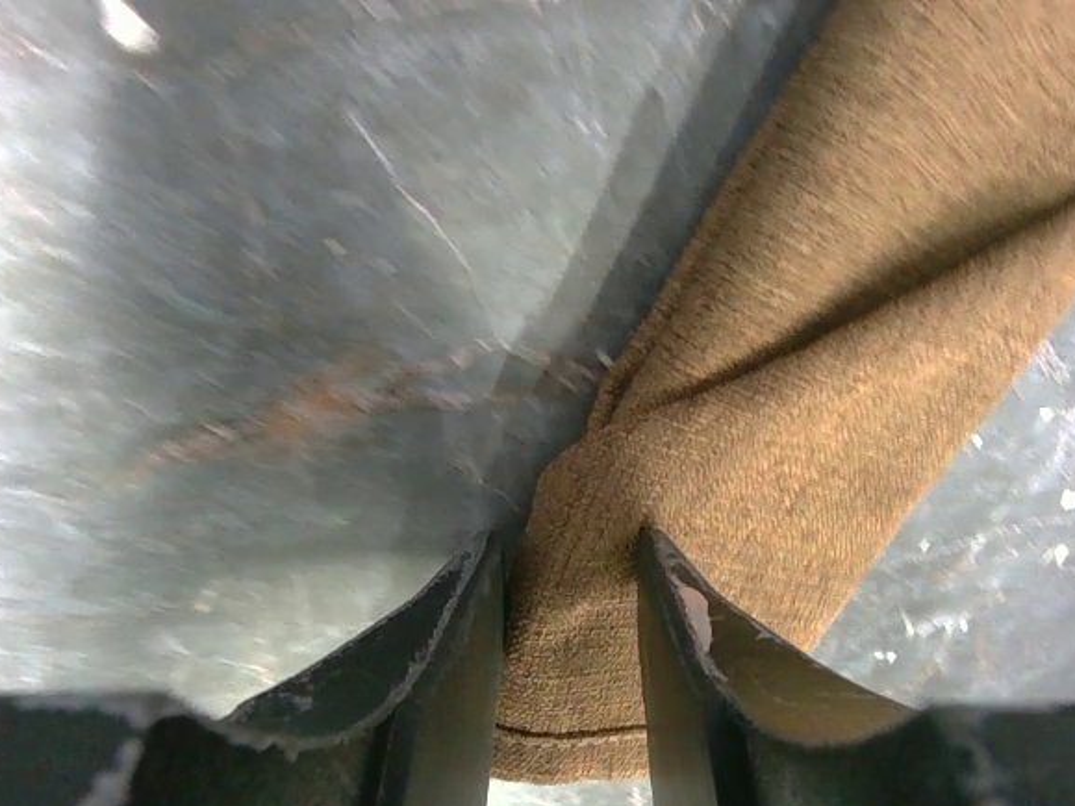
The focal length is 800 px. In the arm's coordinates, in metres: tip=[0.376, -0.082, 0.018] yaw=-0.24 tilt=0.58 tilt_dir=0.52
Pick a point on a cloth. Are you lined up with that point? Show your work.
Cloth: pixel (983, 128)
Where the gripper would land: (567, 547)
Gap right in the image ≈ 0.065 m
Gap up in the image ≈ 0.071 m
Image right, in the arm's axes = (cos(yaw), sin(yaw)) = (cos(-0.24), sin(-0.24)) = (0.971, -0.238)
Image up, in the arm's axes = (-sin(yaw), cos(yaw)) = (0.238, 0.971)
Move = gap right * image right + gap up * image up = 0.065 * (0.971, -0.238) + 0.071 * (0.238, 0.971) = (0.080, 0.053) m
Goal = tip + move = (0.376, -0.082) + (0.080, 0.053) = (0.456, -0.029) m
Distance to move = sqrt(0.080^2 + 0.053^2) = 0.096 m
Lined up (within 0.02 m)? 0.096 >= 0.02, so no
